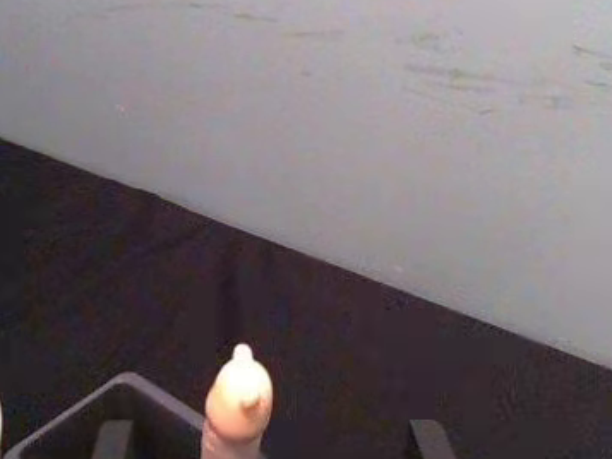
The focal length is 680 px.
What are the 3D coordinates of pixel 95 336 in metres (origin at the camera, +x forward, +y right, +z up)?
(0.434, -0.139, -0.071)

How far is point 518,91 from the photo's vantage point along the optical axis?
1.305ft

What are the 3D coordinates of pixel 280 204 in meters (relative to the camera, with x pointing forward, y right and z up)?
(0.540, -0.021, 0.020)

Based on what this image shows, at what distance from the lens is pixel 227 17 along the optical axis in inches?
19.47

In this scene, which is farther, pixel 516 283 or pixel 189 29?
pixel 189 29

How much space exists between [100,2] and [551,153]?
38.7cm

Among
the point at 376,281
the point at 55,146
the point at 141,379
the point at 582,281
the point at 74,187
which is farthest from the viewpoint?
the point at 55,146

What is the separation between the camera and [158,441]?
22.0cm

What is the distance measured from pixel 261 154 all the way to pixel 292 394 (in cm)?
20.8

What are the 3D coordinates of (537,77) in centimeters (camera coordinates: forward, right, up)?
(38.9, 12.8, 8.5)

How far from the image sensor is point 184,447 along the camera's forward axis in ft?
0.70

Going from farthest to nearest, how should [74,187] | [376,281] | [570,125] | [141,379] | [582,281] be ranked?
[74,187], [376,281], [582,281], [570,125], [141,379]

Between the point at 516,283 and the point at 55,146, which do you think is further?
the point at 55,146

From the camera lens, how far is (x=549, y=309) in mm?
443

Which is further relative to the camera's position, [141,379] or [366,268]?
[366,268]

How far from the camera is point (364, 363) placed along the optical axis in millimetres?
421

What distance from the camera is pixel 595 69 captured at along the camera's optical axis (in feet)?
1.21

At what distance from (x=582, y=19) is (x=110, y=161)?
43.9 cm

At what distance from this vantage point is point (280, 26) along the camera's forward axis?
471 mm

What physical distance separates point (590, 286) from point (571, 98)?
4.56 inches

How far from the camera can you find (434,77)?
1.388 ft

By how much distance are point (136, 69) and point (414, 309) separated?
1.019ft

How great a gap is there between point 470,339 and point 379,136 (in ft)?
0.48
